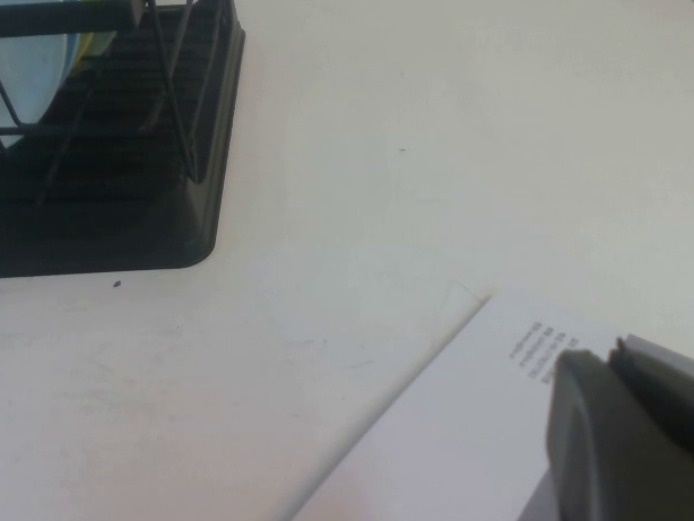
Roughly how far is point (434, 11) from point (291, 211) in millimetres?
277

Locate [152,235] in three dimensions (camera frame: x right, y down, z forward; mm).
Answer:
(-93, -12, 324)

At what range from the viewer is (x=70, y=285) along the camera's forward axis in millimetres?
325

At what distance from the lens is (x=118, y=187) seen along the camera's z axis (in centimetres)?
33.1

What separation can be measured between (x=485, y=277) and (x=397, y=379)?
77mm

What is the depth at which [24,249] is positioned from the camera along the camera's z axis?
1.074 ft

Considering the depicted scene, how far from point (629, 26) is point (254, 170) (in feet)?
1.048

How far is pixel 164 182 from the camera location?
323mm

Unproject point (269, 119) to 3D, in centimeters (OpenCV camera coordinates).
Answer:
(-5.0, -9.1, 44.0)

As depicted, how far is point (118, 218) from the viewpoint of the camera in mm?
322

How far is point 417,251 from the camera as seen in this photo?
33.9 centimetres

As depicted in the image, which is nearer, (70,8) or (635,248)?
(70,8)

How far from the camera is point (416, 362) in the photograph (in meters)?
0.282

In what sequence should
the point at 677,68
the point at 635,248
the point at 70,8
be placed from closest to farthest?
the point at 70,8
the point at 635,248
the point at 677,68

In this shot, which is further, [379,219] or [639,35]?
[639,35]

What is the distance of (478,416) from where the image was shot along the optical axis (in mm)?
256

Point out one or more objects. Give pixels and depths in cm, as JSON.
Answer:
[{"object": "white printed sheet", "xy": [461, 443], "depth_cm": 24.5}]

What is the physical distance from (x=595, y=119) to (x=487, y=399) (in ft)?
0.795
